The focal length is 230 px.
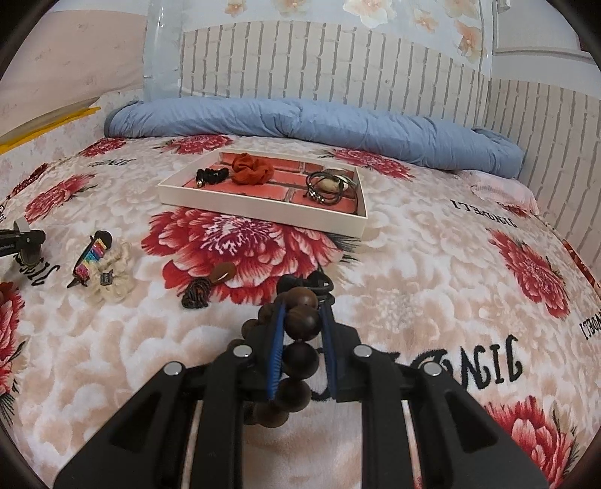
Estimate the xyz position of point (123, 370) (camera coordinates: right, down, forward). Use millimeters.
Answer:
(-145, 101, 126)

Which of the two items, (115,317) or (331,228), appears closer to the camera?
(115,317)

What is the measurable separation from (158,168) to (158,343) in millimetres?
465

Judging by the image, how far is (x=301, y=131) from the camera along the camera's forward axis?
759 mm

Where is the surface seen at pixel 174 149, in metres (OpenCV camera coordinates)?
(-0.393, -0.302, 0.595)

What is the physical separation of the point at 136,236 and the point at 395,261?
352 millimetres

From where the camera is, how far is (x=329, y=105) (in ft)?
2.721

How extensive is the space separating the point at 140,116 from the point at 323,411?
1.211 meters

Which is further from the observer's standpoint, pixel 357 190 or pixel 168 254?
pixel 357 190

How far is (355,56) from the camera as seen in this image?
870 mm

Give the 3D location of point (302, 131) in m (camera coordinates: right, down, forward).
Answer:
(0.004, -0.411, 0.758)

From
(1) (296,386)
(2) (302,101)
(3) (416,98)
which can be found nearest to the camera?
(1) (296,386)

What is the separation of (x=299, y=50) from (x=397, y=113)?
0.622 metres

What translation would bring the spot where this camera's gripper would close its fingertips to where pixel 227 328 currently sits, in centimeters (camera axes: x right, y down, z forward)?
(-6.5, 3.4, 5.5)

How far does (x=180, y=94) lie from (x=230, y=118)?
703 mm

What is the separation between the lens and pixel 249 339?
87 millimetres

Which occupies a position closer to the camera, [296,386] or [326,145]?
[296,386]

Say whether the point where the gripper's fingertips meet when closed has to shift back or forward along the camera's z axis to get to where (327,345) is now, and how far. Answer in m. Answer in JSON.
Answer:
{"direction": "back", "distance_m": 0.046}

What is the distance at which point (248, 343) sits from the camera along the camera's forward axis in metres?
0.084

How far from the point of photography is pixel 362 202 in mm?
352

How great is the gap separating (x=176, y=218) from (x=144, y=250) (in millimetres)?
75

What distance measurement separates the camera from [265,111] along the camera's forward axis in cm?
74.6

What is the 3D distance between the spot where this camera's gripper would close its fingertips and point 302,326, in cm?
2.6

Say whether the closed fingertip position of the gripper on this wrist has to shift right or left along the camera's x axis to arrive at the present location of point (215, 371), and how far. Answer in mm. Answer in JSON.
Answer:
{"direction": "left", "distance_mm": 29}

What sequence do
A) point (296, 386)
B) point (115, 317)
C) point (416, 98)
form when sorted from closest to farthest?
point (296, 386)
point (115, 317)
point (416, 98)

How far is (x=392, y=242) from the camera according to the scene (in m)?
0.315

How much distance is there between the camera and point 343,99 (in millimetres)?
1029
